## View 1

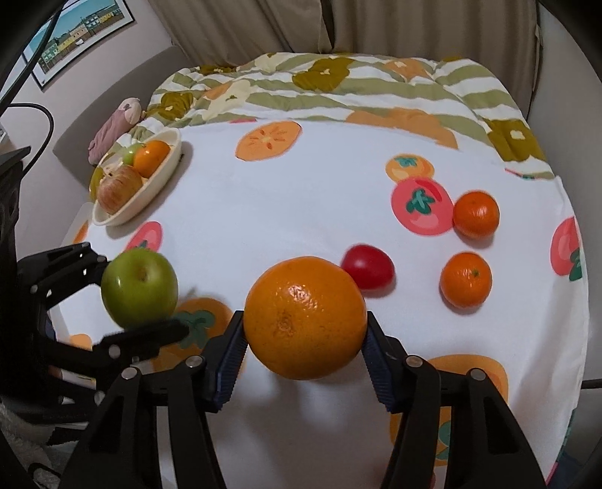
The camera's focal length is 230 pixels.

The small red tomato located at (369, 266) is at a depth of 134 millimetres.
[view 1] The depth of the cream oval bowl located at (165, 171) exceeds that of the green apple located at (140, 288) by 143 millimetres.
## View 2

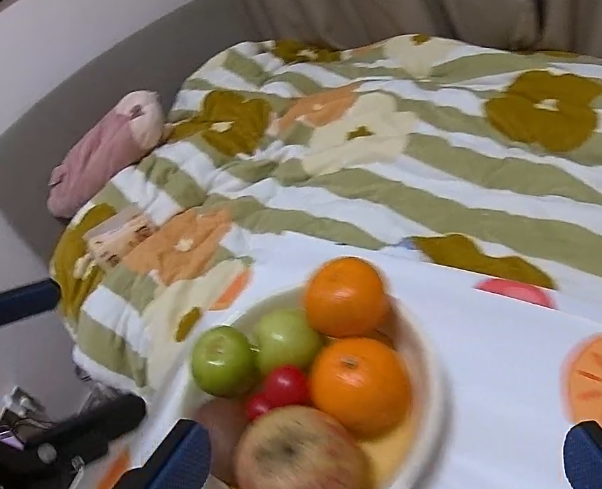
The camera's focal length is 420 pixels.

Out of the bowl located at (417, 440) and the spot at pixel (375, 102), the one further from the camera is the spot at pixel (375, 102).
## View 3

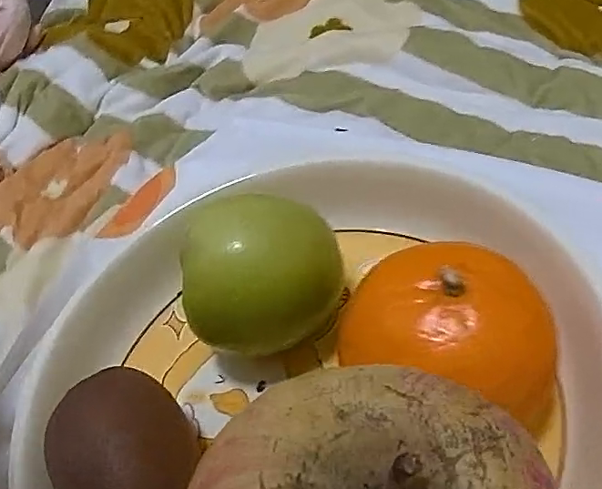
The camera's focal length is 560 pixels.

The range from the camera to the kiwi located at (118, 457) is 141 millimetres.
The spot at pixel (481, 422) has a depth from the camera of 85 millimetres.
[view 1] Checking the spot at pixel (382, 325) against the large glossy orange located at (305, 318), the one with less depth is the large glossy orange located at (305, 318).
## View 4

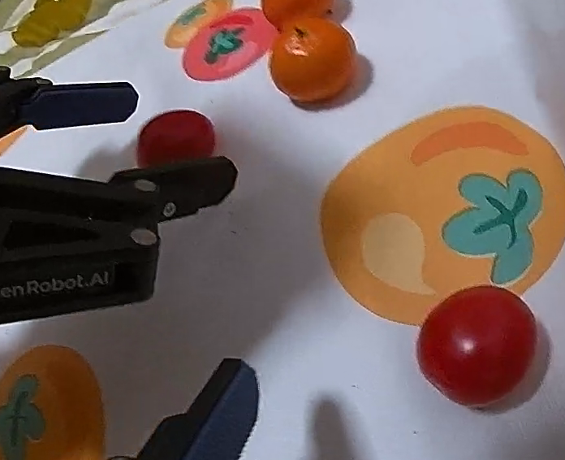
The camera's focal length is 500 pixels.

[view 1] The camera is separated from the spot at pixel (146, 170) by 251 millimetres.
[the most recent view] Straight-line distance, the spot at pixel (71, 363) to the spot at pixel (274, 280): 97 millimetres.
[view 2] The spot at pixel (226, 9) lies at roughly 1393 millimetres from the camera.
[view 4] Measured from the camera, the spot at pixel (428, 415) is 132 millimetres away.
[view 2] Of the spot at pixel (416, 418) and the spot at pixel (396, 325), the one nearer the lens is the spot at pixel (416, 418).
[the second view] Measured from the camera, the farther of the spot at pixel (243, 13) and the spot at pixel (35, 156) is the spot at pixel (243, 13).
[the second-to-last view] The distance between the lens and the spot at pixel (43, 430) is 173 millimetres.
